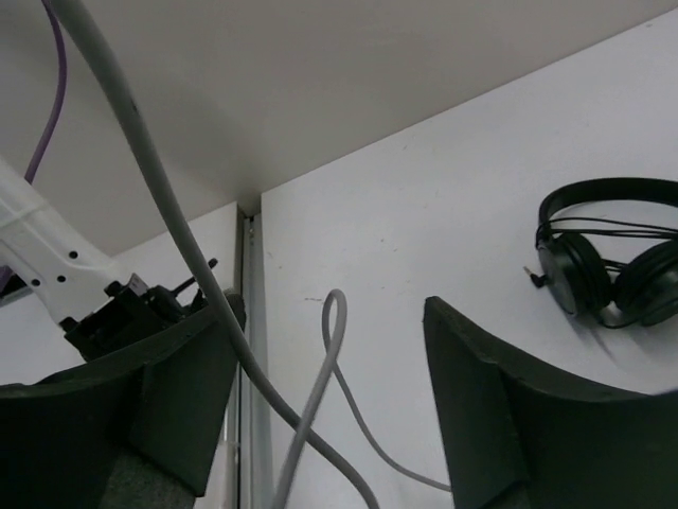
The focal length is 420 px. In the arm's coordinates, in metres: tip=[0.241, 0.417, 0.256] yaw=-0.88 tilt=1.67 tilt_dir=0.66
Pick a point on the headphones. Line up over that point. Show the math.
Headphones: pixel (643, 291)
Spot straight below the gripper: (457, 496)
Gap right in the picture ≈ 0.164 m
Gap up in the picture ≈ 0.101 m
Picture right, in the arm's axes = (cos(yaw), sin(yaw)) = (cos(-0.88), sin(-0.88)) = (0.637, -0.771)
Picture up, in the arm's axes = (-sin(yaw), cos(yaw)) = (0.771, 0.637)
Move = gap right × picture right + gap up × picture up = 0.164 × (0.637, -0.771) + 0.101 × (0.771, 0.637) = (0.182, -0.062) m
Target = tip + move = (0.241, 0.417) + (0.182, -0.062) = (0.423, 0.355) m
Distance to move = √(0.182² + (-0.062)²) = 0.192 m
Already lined up (within 0.02 m)? 0.192 ≥ 0.02, so no
